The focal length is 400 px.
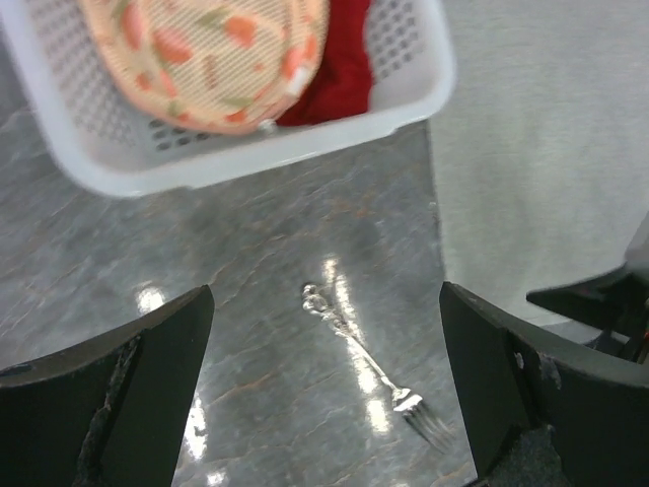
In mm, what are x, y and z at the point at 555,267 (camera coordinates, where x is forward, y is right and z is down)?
(440, 251, 25)

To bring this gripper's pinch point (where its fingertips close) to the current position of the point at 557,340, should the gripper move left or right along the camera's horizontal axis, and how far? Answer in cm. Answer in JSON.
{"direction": "right", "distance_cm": 5.5}

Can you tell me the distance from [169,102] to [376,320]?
0.255 m

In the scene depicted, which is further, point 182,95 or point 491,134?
point 491,134

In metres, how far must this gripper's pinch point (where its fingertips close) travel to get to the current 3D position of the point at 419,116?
0.180

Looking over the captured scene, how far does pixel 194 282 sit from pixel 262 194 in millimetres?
95

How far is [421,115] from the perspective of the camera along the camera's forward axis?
277 millimetres

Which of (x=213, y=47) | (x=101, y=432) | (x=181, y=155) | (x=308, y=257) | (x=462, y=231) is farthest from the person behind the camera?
(x=462, y=231)

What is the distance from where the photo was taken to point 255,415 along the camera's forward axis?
345mm

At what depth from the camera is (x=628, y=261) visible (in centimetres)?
18.7

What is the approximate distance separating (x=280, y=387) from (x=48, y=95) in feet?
0.892

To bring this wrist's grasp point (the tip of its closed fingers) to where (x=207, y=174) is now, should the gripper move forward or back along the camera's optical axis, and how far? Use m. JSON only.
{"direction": "forward", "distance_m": 0.087}

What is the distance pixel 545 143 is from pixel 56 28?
17.80 inches

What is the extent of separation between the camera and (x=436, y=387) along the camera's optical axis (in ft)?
1.297

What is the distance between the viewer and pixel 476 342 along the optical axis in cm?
11.2

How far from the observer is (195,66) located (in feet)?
0.928

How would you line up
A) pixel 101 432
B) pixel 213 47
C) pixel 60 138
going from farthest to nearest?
pixel 213 47 → pixel 60 138 → pixel 101 432

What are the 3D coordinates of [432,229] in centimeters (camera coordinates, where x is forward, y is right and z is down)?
(39.6, 10.2, -1.5)

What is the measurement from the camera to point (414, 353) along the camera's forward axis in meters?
0.389

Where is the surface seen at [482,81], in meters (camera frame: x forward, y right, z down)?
(0.416, 0.160, -0.172)

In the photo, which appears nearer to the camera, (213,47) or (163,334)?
(163,334)

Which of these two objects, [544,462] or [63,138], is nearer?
[544,462]

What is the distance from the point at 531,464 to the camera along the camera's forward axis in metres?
0.083

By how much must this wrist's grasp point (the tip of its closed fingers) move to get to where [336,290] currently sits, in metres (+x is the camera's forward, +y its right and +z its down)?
(0.218, 0.007, 0.023)

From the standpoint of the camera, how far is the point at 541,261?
434mm

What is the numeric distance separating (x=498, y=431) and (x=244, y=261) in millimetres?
274

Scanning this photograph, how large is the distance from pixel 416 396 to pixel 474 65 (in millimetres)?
344
